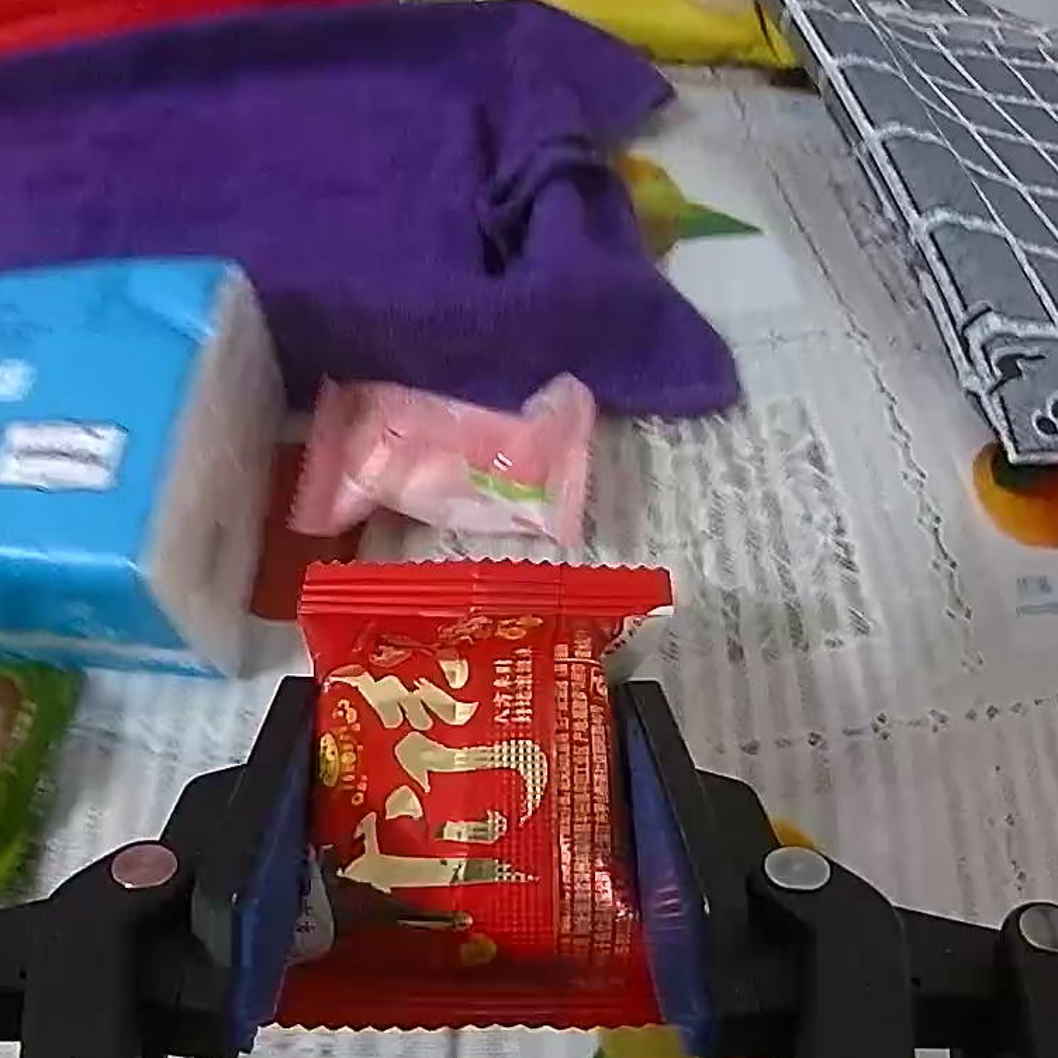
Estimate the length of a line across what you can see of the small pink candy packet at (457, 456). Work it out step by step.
True size ≈ 6.9 cm
Endpoints: (304, 448), (590, 464)
Size in pixels = √((590 - 304)² + (464 - 448)²) = 286 px
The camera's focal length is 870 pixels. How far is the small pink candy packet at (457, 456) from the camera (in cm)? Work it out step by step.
Distance = focal length · true size / size in pixels = 870 · 6.9 / 286 = 21.0 cm
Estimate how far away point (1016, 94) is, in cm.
32.9
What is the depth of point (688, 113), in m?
0.328
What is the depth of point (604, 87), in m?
0.307
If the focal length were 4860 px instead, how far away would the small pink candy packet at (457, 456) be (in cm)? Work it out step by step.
Distance = focal length · true size / size in pixels = 4860 · 6.9 / 286 = 117.3 cm
